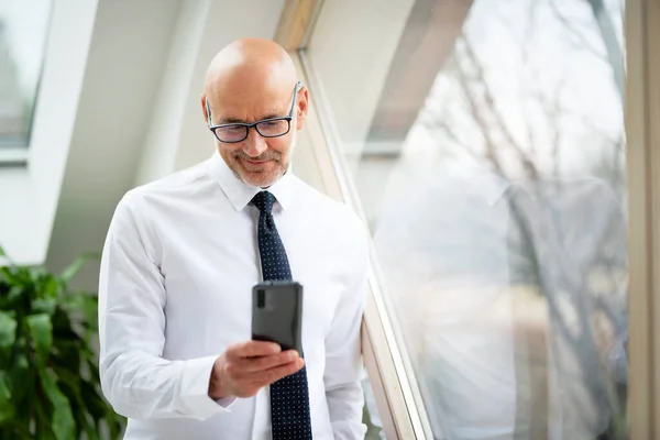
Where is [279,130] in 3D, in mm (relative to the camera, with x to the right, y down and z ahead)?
(-109, -196, 1820)

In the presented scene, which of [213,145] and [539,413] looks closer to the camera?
[539,413]

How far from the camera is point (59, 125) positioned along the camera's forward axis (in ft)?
10.3

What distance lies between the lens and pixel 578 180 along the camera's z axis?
5.37ft

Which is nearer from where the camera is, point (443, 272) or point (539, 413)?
point (539, 413)

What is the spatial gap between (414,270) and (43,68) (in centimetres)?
175

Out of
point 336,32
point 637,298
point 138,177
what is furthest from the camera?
point 138,177

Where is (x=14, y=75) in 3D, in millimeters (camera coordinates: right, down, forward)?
(-1324, -608, 3502)

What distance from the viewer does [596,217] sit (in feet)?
5.16

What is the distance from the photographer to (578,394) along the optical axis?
1.67 metres

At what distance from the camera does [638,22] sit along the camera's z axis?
4.62 ft

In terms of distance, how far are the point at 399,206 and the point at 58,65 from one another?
141 centimetres

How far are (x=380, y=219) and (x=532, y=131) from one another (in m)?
0.74

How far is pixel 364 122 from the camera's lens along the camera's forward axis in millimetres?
2547

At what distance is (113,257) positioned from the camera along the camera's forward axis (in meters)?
1.80

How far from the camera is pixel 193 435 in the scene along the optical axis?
1.82 meters

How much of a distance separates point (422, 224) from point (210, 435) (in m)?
0.81

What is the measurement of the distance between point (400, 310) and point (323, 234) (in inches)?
17.2

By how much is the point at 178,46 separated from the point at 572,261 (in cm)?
169

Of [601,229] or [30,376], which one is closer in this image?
[601,229]

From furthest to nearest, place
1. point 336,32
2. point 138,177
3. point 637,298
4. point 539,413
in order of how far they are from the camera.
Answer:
point 138,177, point 336,32, point 539,413, point 637,298

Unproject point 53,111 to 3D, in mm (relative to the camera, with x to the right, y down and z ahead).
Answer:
(-1034, -405, 3115)

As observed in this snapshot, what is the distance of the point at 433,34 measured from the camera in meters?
2.20
